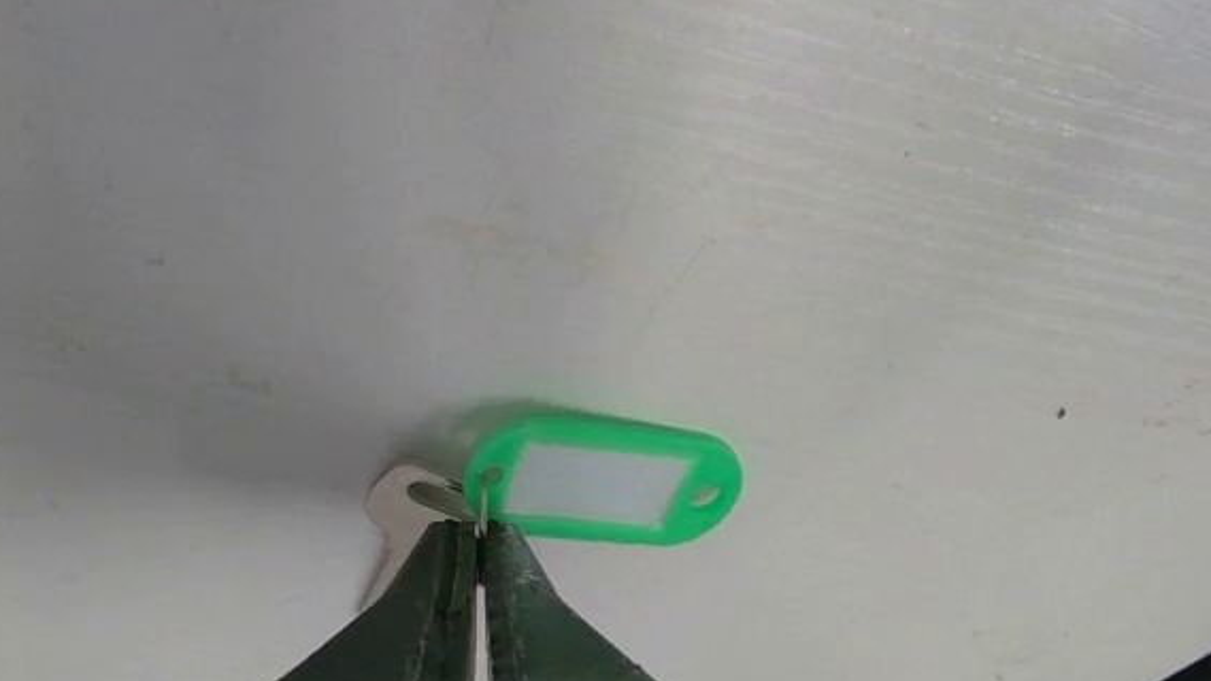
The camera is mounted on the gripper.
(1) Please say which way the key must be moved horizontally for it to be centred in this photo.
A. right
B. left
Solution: A
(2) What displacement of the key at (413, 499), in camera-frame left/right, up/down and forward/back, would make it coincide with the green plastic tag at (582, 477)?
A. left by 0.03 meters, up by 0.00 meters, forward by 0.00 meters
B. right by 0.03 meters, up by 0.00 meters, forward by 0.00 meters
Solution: B
